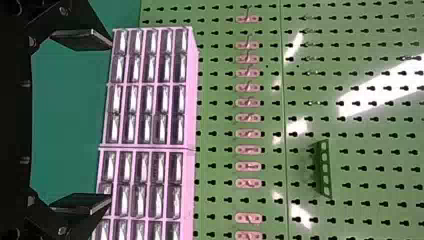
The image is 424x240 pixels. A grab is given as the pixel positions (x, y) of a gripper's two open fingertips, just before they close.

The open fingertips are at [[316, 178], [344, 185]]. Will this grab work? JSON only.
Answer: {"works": true}

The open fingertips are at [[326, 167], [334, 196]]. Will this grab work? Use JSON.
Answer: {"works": false, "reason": "too_narrow"}

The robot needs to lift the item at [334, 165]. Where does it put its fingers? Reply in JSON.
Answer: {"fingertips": [[315, 161], [343, 165]]}

